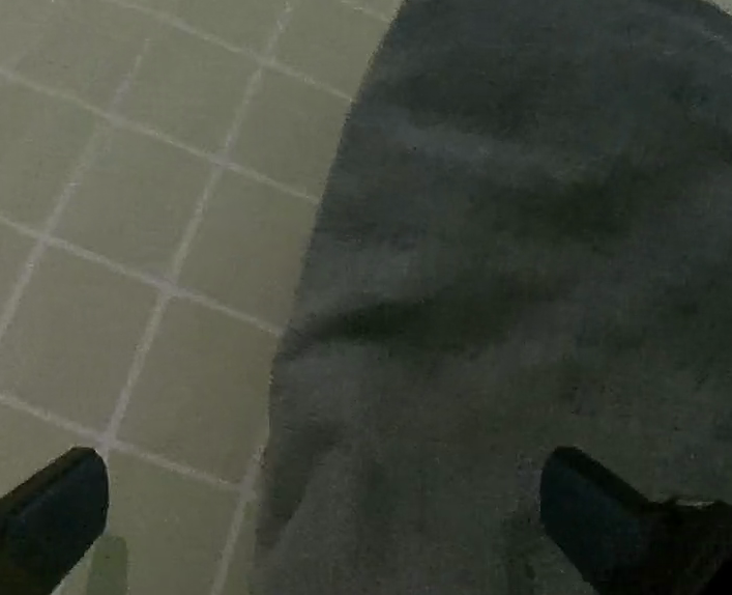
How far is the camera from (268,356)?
8.77 inches

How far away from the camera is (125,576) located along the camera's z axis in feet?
0.600

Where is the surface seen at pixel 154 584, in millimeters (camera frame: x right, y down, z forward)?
(-54, 74, 185)

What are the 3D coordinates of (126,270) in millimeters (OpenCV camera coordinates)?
(-69, -8, 216)

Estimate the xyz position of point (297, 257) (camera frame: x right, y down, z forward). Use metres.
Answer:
(-0.021, -0.012, 0.239)

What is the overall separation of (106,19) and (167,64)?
0.096ft

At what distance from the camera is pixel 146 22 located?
0.254 metres

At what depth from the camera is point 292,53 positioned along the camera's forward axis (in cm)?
27.3

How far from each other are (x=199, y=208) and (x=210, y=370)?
2.03 inches

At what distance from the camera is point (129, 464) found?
0.195 meters

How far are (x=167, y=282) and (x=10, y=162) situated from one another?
0.061m

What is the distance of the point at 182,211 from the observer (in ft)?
0.755

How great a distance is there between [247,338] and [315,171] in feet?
0.212

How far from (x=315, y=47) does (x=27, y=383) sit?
0.528ft

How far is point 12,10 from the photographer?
0.235 meters

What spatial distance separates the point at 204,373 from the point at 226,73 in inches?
4.26

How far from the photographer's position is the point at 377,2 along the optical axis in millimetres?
302

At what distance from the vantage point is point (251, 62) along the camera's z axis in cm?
26.3
